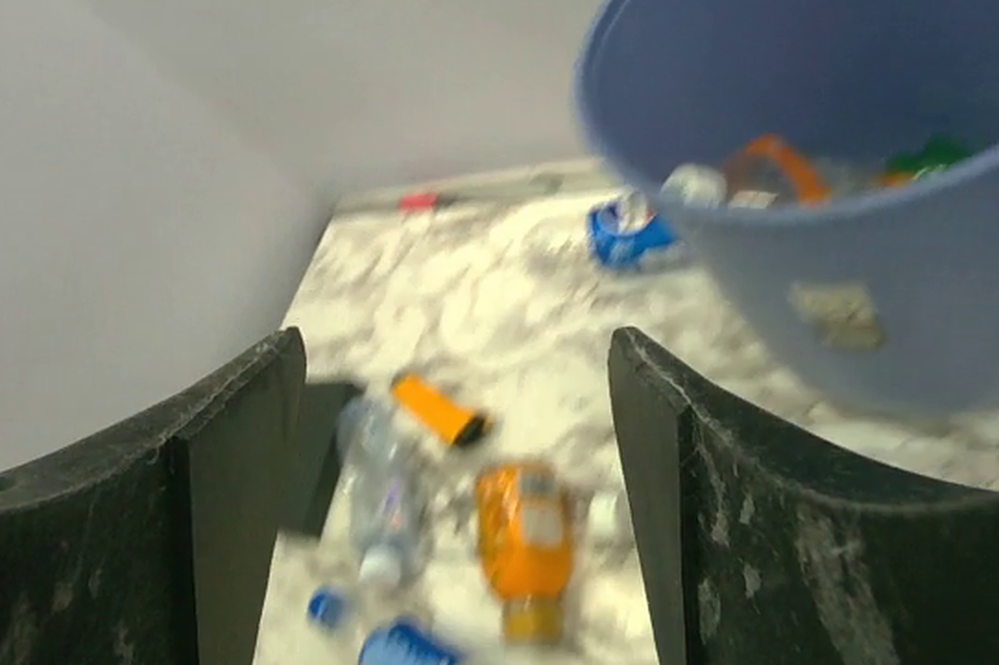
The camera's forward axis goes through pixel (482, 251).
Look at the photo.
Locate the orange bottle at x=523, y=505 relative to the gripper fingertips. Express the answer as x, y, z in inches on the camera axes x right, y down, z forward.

(1.4, 6.2, 14.0)

